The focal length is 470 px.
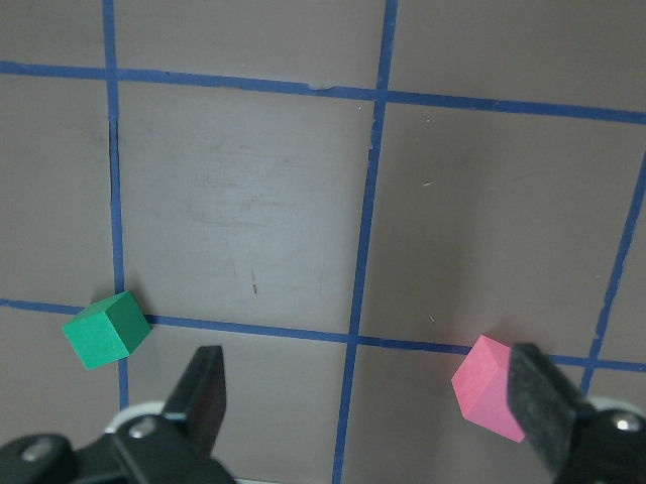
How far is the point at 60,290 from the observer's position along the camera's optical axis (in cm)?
48.0

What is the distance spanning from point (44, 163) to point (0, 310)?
17.0 centimetres

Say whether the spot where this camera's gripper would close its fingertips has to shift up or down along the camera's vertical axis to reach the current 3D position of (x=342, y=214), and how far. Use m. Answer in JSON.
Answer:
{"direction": "up", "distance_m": 0.063}

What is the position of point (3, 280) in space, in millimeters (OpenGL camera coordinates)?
(-334, -41, -480)

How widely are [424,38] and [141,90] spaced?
0.25 metres

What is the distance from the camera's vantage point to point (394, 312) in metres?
0.47

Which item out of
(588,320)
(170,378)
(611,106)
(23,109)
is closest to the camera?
(611,106)

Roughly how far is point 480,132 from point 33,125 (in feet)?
1.33

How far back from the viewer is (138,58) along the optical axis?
412mm

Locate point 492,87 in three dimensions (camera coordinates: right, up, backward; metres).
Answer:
(0.138, 0.131, -0.403)

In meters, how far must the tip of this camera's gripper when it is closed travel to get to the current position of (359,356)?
0.33

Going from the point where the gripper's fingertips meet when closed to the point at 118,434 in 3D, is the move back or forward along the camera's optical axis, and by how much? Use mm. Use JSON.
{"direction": "back", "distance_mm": 62}

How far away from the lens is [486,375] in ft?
1.39

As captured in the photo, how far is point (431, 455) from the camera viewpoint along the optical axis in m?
0.51

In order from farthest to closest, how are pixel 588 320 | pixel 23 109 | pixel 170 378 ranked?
pixel 170 378
pixel 588 320
pixel 23 109

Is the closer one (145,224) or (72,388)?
(145,224)

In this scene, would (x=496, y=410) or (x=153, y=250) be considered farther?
(x=153, y=250)

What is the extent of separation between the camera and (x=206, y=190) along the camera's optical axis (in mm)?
442

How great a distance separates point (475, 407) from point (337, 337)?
5.70 inches

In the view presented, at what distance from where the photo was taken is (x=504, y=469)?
20.17 inches

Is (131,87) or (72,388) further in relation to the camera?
(72,388)

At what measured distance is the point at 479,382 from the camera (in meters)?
0.43

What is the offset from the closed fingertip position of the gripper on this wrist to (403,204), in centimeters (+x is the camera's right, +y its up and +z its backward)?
(5.5, 7.2, -27.7)

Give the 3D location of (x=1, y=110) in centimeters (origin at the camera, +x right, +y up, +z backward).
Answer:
(-30.2, 11.9, -43.0)

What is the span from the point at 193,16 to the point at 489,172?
29.0 centimetres

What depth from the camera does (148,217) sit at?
0.45m

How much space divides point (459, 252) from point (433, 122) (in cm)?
12.4
